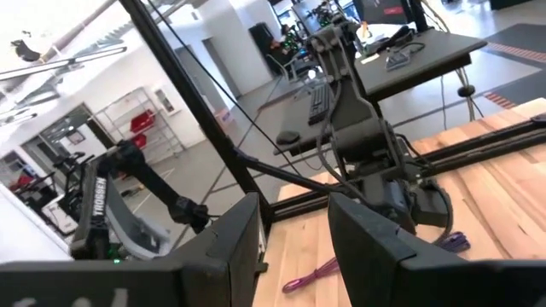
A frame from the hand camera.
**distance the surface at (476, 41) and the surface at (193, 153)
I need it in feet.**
16.7 feet

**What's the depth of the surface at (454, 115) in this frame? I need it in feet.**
7.9 feet

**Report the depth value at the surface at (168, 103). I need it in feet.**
18.0 feet

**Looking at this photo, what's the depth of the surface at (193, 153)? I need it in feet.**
17.9 feet

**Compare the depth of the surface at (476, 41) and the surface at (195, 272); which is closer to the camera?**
The surface at (195, 272)

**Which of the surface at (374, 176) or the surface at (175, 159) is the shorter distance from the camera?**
The surface at (374, 176)

